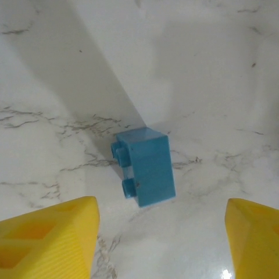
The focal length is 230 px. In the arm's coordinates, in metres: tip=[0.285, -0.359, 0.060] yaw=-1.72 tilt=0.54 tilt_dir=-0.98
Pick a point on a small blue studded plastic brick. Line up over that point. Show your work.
Small blue studded plastic brick: at (145, 166)
Going straight down, the gripper lands at: (151, 197)
Gap right in the image ≈ -0.002 m
Gap up in the image ≈ 0.016 m
Image right, in the arm's axes = (cos(yaw), sin(yaw)) = (cos(-1.72), sin(-1.72)) = (-0.149, -0.989)
Image up, in the arm's axes = (-sin(yaw), cos(yaw)) = (0.989, -0.149)
Move = gap right × image right + gap up × image up = -0.002 × (-0.149, -0.989) + 0.016 × (0.989, -0.149) = (0.016, 0.000) m
Target = tip + move = (0.285, -0.359) + (0.016, 0.000) = (0.301, -0.359) m
Length of the move = √(0.016² + 0.000²) = 0.016 m
Lined up before moving (within 0.02 m)? 0.016 < 0.02, so yes
